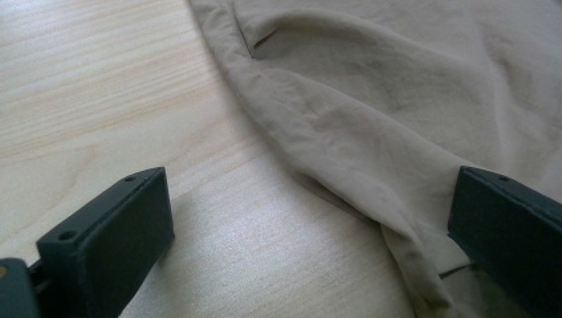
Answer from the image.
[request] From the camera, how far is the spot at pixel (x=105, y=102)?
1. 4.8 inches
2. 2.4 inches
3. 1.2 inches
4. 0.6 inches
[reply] 1. 4.8 inches
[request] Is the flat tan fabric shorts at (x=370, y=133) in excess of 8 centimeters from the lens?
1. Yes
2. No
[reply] 1. Yes
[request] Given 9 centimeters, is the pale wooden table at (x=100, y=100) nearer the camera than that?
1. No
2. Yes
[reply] 1. No
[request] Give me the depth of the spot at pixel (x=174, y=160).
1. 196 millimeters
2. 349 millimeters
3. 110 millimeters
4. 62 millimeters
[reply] 3. 110 millimeters
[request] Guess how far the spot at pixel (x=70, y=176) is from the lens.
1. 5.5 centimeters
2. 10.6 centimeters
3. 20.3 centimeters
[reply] 2. 10.6 centimeters
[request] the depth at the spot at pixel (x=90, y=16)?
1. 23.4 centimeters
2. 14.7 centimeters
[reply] 2. 14.7 centimeters
